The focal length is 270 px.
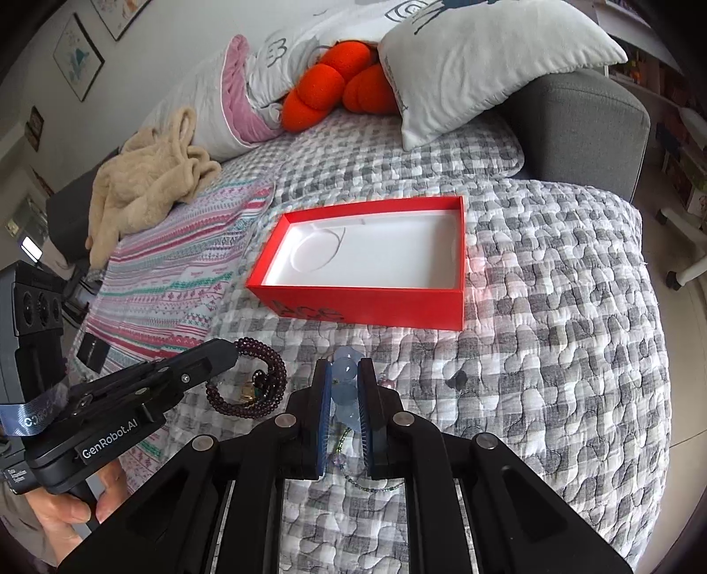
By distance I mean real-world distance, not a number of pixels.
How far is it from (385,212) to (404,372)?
0.14 m

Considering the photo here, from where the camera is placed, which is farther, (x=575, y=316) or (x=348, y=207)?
(x=348, y=207)

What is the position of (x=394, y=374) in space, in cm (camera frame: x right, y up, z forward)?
(3.7, -5.9, 20.1)

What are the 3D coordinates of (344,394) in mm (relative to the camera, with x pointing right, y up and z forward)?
(0, -44, 120)

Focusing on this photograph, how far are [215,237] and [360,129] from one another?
0.40 metres

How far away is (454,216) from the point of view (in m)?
0.20

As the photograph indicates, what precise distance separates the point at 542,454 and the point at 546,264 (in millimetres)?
159

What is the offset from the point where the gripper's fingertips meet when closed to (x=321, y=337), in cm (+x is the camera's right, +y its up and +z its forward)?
(-2.4, 0.1, 11.7)

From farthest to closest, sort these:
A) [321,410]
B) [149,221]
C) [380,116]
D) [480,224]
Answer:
[149,221], [380,116], [480,224], [321,410]

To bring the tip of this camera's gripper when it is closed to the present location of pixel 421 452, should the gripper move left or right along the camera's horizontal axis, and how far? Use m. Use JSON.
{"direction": "right", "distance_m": 0.019}

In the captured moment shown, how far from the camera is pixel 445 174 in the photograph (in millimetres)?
340

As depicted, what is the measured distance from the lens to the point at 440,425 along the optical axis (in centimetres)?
16.6

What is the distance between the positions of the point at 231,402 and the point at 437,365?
0.624ft

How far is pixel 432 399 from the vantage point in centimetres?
18.0

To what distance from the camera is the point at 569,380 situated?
0.14 meters

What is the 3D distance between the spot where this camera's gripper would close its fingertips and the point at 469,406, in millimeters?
100

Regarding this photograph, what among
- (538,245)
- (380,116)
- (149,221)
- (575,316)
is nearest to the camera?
(575,316)

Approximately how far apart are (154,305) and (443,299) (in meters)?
0.59

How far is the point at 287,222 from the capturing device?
0.28 meters

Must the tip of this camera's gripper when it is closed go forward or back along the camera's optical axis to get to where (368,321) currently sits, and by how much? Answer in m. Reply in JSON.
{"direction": "forward", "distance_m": 0.098}

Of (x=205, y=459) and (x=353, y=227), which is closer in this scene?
(x=205, y=459)

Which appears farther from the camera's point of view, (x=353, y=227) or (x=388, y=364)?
(x=353, y=227)

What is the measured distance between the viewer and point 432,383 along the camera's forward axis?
0.608ft

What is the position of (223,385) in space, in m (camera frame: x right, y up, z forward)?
(-0.127, -0.090, 0.252)

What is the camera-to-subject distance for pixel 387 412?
0.08 m

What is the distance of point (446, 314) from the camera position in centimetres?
18.2
